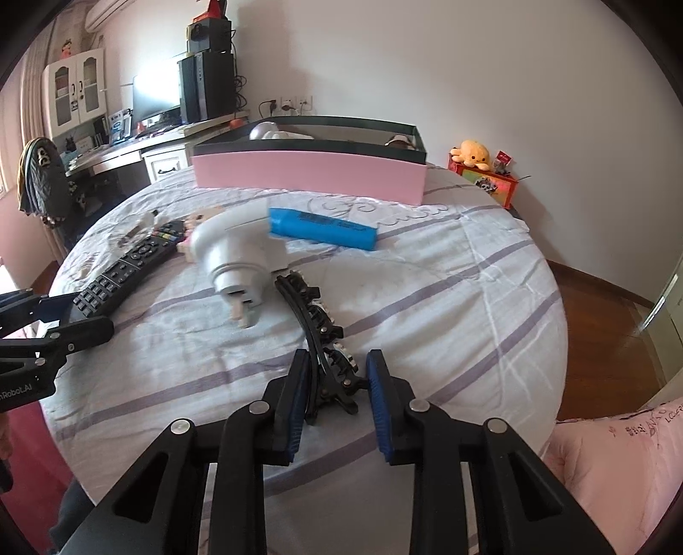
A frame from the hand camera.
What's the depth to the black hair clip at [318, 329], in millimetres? That's 127 mm.
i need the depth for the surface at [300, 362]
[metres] 0.101 m from the camera.
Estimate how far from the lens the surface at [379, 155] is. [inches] 9.2 in, roughly.
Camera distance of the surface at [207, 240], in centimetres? I'd say 13.7 cm.
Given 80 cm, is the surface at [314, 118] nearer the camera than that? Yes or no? Yes
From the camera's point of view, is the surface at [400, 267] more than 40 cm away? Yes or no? No
